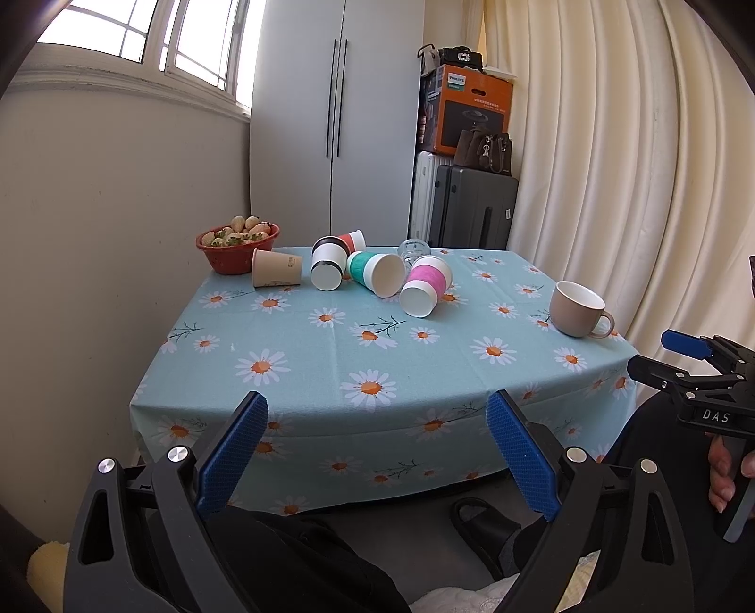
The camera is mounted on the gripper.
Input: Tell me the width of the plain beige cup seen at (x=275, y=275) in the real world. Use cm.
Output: It's about 6.0 cm across.
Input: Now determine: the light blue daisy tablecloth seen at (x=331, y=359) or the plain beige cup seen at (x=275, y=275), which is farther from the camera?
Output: That would be the plain beige cup.
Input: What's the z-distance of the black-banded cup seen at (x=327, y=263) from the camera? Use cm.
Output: 47.9 cm from the camera.
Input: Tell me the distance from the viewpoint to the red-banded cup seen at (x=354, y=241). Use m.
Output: I'd say 0.571 m.
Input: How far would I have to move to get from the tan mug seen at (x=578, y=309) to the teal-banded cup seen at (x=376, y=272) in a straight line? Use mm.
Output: About 336 mm, straight-line.
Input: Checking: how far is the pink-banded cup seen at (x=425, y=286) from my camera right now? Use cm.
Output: Looks like 42.3 cm.
